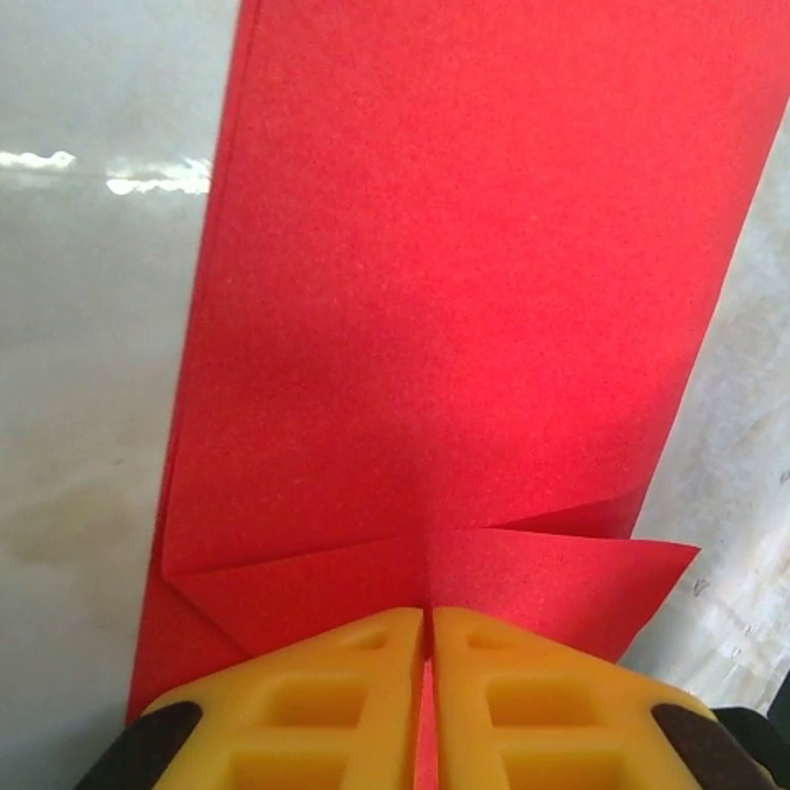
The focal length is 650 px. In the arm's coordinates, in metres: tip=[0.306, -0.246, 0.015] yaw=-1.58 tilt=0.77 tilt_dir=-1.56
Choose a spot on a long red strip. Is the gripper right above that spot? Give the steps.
Long red strip: at (464, 297)
Where the gripper would land: (418, 631)
Error right in the image ≈ 0.007 m
Error up in the image ≈ 0.049 m
Image right, in the arm's axes = (cos(yaw), sin(yaw)) = (cos(-1.58), sin(-1.58)) = (-0.009, -1.000)
Image up, in the arm's axes = (-sin(yaw), cos(yaw)) = (1.000, -0.009)
Move = error right × image right + error up × image up = 0.007 × (-0.009, -1.000) + 0.049 × (1.000, -0.009) = (0.049, -0.007) m
New position = tip + move = (0.306, -0.246) + (0.049, -0.007) = (0.355, -0.253) m
Length of the move = √(0.049² + (-0.007)²) = 0.049 m
Lined up (within 0.02 m)? 0.049 ≥ 0.02, so no
